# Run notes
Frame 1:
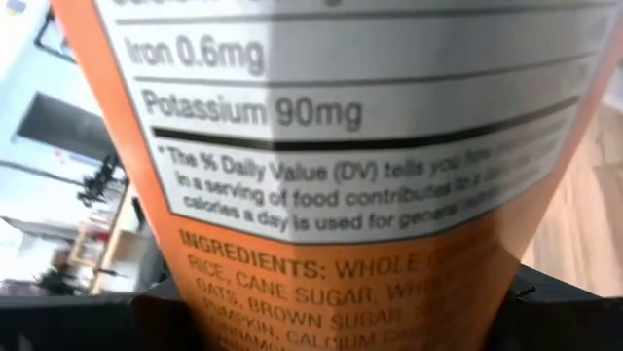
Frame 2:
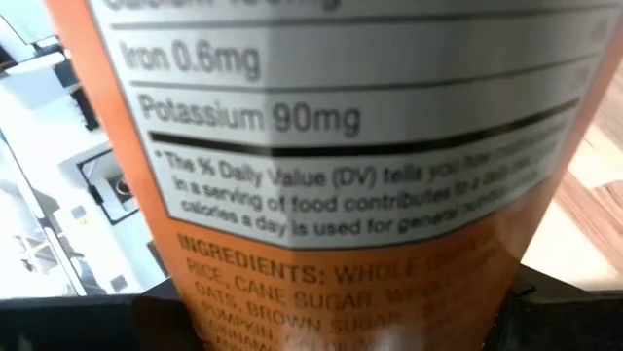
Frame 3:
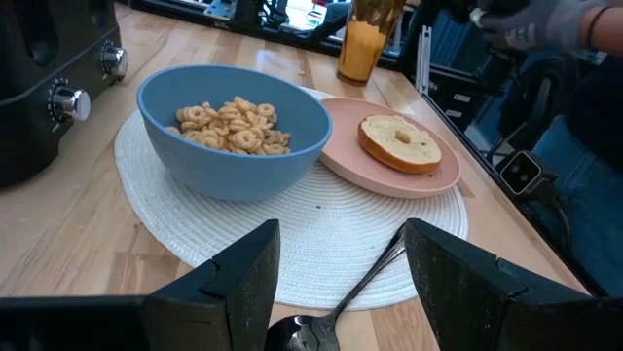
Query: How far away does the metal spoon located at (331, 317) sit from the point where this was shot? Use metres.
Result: 0.21
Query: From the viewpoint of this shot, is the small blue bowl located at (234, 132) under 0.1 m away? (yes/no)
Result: no
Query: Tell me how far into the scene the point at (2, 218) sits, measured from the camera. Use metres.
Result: 0.21
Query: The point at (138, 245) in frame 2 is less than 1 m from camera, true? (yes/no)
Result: no
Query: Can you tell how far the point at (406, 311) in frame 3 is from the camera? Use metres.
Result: 0.23
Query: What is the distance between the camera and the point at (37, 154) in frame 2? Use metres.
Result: 2.46
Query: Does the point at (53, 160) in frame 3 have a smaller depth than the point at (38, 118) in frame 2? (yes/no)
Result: yes
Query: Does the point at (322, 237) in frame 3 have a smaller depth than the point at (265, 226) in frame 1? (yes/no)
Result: no
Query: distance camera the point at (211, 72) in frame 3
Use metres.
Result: 0.30
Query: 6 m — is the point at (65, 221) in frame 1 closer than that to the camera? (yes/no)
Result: yes
